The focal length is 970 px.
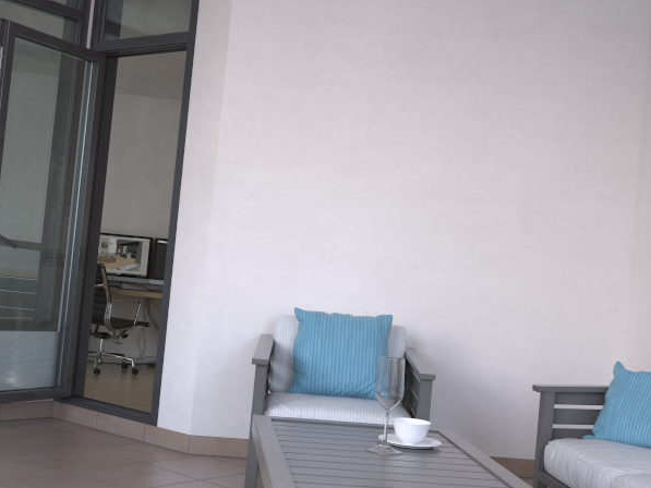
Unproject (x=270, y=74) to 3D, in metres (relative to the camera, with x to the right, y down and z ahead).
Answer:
(-0.29, -0.89, 5.06)

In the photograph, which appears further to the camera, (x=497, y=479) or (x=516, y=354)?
(x=516, y=354)

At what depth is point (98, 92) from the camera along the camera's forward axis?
18.5 ft

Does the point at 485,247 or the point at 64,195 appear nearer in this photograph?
the point at 485,247

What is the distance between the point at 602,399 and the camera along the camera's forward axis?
13.7ft

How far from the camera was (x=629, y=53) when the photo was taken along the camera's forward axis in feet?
17.3

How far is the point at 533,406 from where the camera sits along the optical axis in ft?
17.0

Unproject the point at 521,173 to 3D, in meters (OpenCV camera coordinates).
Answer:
(1.06, -0.38, 5.20)

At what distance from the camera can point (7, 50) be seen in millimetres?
5008

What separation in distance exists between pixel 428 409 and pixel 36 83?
2.78 meters

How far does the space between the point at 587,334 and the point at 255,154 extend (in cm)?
203

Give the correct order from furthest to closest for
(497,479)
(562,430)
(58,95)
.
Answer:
(58,95)
(562,430)
(497,479)

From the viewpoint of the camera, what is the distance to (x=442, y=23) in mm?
5165

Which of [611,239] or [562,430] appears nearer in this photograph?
[562,430]

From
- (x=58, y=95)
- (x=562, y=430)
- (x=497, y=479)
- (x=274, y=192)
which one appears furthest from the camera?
(x=58, y=95)

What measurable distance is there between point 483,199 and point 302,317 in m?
1.22

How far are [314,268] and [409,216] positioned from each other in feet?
1.89

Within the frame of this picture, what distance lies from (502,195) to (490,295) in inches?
21.3

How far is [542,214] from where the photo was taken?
5208mm

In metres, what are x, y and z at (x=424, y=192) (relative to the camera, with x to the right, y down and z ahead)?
(0.53, -0.28, 5.14)

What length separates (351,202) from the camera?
200 inches

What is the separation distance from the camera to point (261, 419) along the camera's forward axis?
3294mm

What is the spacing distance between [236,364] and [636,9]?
2907 millimetres
